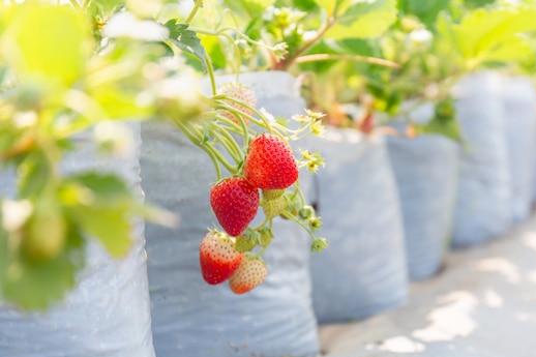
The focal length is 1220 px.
Operator: Before the grasp: does the ripe red strawberry at (234, 204) fit within a 0.044 metres grip aperture? Write 1 for yes and 0 for no.
Robot: 1
Operator: Ignore everything else; how wide is the unripe white strawberry at (239, 96)? Tell me briefly.
Robot: Best guess: 0.028 metres.
Operator: How do the ripe red strawberry at (234, 204) and the green leaf at (490, 34) compare, which is closer to the camera? Tell me briefly.
Robot: The ripe red strawberry, it seems.
Operator: Taking depth into account, what's the distance between the ripe red strawberry at (234, 204) and the pale pink strawberry at (218, 258)? Tell me briefly.
Robot: I get 0.065 metres.
Operator: Estimate the pale pink strawberry at (218, 258)'s real width, not how big it looks in the image. Tell me briefly.
Robot: It measures about 0.031 metres.
